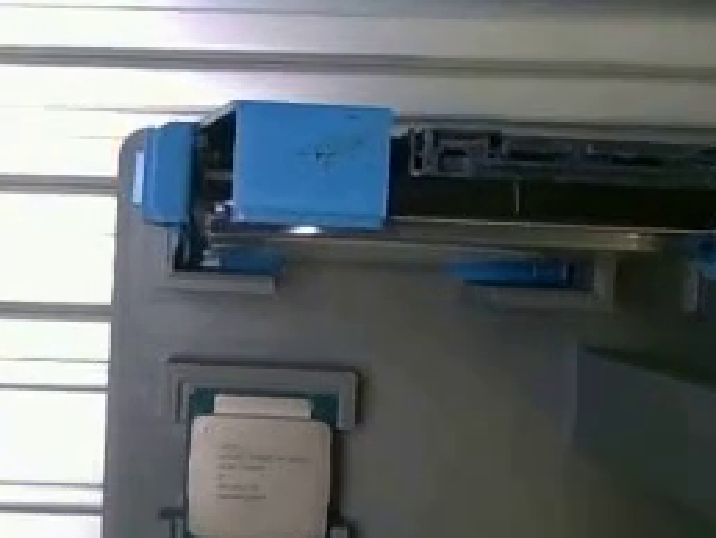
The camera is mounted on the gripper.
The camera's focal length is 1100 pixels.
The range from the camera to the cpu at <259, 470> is 32.3 cm.
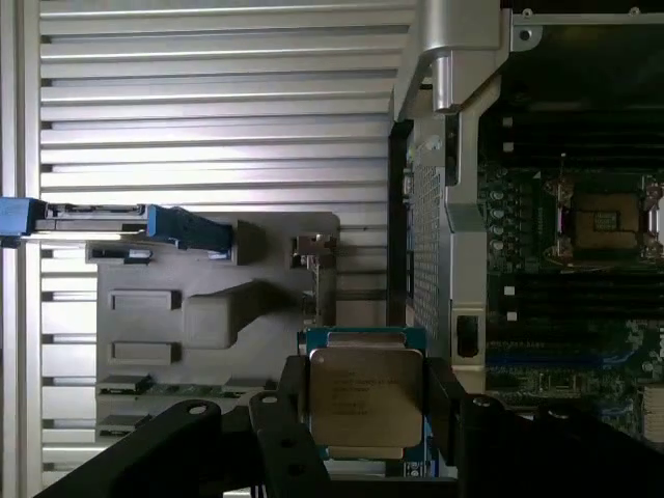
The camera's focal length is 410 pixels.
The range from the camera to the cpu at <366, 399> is 14.2 cm.
